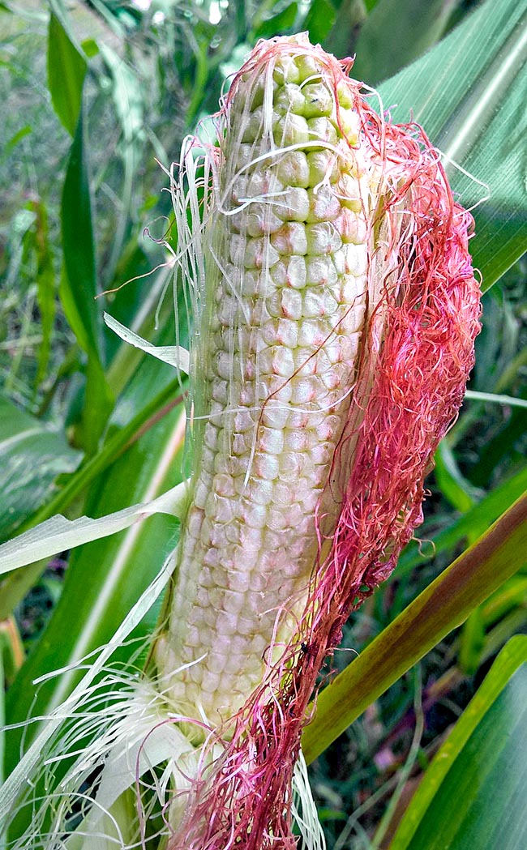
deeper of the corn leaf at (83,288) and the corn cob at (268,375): The corn leaf
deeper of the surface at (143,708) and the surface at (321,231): The surface at (143,708)
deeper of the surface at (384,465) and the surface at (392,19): The surface at (392,19)
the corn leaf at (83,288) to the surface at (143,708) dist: 21.7 centimeters
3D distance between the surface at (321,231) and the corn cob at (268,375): 3.8 centimeters
